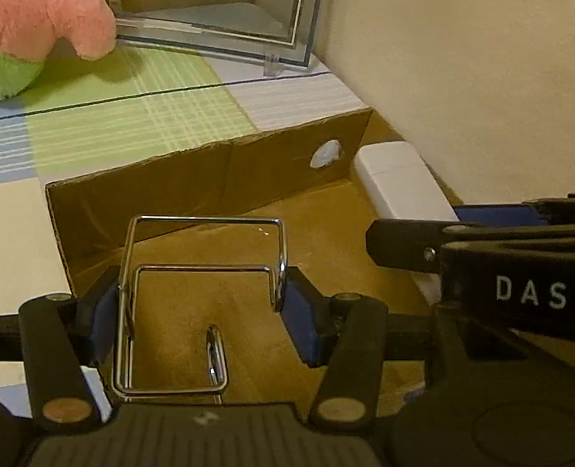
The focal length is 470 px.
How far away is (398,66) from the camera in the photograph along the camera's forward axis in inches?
14.89

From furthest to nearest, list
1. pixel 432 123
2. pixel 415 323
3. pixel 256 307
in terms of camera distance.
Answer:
pixel 432 123, pixel 256 307, pixel 415 323

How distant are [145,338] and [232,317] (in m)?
0.049

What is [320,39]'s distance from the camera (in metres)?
0.451

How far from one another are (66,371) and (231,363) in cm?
17.2

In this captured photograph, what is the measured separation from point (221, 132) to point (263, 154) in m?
0.092

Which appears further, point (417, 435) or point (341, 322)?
point (341, 322)

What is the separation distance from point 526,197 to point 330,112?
0.608 ft

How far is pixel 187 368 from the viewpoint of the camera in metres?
0.228

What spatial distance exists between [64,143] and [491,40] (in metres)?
0.319

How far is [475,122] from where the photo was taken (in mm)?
332

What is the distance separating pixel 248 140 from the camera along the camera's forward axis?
0.256 metres

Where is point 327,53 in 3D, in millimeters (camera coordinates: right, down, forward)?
(44, -180, 450)

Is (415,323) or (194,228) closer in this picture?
(415,323)

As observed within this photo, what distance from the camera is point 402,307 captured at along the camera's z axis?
0.284 m

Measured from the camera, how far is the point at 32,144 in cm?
29.7

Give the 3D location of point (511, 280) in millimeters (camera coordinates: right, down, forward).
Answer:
(54, 13, 103)

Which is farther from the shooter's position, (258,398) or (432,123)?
(432,123)

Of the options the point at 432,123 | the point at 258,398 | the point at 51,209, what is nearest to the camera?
the point at 51,209

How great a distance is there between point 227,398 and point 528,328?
162 millimetres

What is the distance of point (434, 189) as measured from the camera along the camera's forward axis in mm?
199

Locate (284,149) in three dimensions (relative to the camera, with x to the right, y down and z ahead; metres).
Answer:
(-0.001, -0.050, 0.280)

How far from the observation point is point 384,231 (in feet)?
0.580
